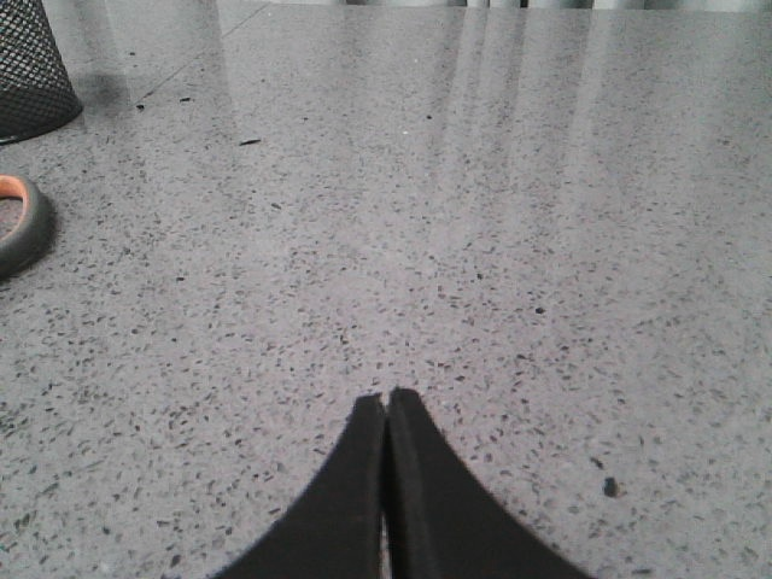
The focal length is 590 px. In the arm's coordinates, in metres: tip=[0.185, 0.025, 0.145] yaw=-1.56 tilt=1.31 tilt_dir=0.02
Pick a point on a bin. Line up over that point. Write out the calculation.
Bin: at (33, 71)
Going straight down, the gripper lands at: (402, 547)
Offset right in the picture: about -0.188 m
Offset up in the picture: about 0.252 m
Picture right, in the arm's axes = (cos(yaw), sin(yaw)) = (cos(-1.56), sin(-1.56)) = (0.011, -1.000)
Picture up, in the arm's axes = (-sin(yaw), cos(yaw)) = (1.000, 0.011)
Move = offset right * picture right + offset up * picture up = -0.188 * (0.011, -1.000) + 0.252 * (1.000, 0.011) = (0.250, 0.191) m
Goal = tip + move = (0.185, 0.025) + (0.250, 0.191) = (0.435, 0.216) m
Length of the move = sqrt(0.250^2 + 0.191^2) = 0.315 m
Lined up before the move (within 0.02 m)? 0.315 >= 0.02, so no
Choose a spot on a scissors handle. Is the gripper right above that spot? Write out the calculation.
Scissors handle: at (22, 224)
Going straight down, the gripper lands at: (402, 547)
Offset right in the picture: about -0.147 m
Offset up in the picture: about 0.132 m
Picture right, in the arm's axes = (cos(yaw), sin(yaw)) = (cos(-1.56), sin(-1.56)) = (0.011, -1.000)
Picture up, in the arm's axes = (-sin(yaw), cos(yaw)) = (1.000, 0.011)
Move = offset right * picture right + offset up * picture up = -0.147 * (0.011, -1.000) + 0.132 * (1.000, 0.011) = (0.130, 0.148) m
Goal = tip + move = (0.185, 0.025) + (0.130, 0.148) = (0.315, 0.173) m
Length of the move = sqrt(0.130^2 + 0.148^2) = 0.197 m
Lined up (within 0.02 m)? 0.197 >= 0.02, so no
